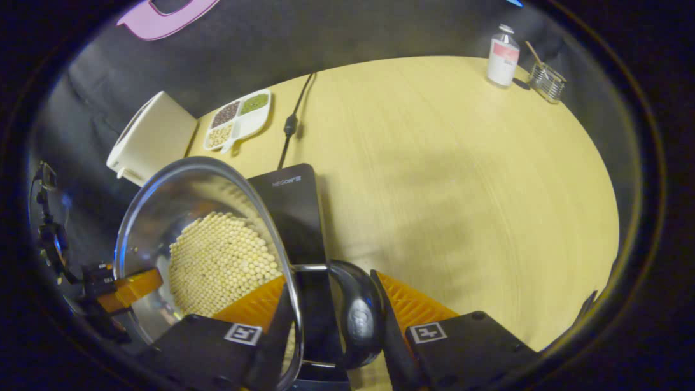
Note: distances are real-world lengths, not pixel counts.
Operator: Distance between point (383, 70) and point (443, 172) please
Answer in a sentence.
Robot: It comes to 11.6 in.
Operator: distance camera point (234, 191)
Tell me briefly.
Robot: 5.8 in or so.
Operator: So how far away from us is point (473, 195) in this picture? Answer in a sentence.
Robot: I'd say 8.6 in.
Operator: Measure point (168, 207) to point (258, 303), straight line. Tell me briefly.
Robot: About 7.0 in apart.
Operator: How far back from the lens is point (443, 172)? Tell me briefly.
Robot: 9.5 in or so.
